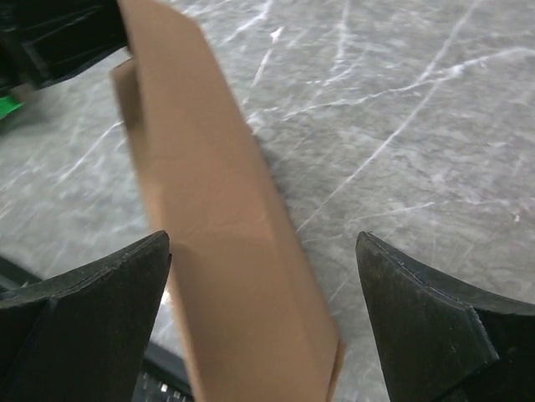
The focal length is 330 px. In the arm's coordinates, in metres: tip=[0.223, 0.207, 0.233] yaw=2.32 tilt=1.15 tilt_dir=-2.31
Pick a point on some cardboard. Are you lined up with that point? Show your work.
Cardboard: pixel (165, 85)
Spot straight below the gripper: (308, 269)
Gap right in the image ~ -0.056 m
Gap up in the image ~ 0.088 m
Image right, in the arm's axes = (cos(yaw), sin(yaw)) = (cos(2.32), sin(2.32)) = (-0.681, 0.732)
Image up, in the arm's axes = (-sin(yaw), cos(yaw)) = (-0.732, -0.681)
Move = gap right * image right + gap up * image up = -0.056 * (-0.681, 0.732) + 0.088 * (-0.732, -0.681) = (-0.026, -0.101) m
Target = tip + move = (0.223, 0.207) + (-0.026, -0.101) = (0.197, 0.106) m
Distance to move = sqrt((-0.026)**2 + (-0.101)**2) = 0.104 m
Lined up (within 0.02 m)? 0.104 >= 0.02, so no
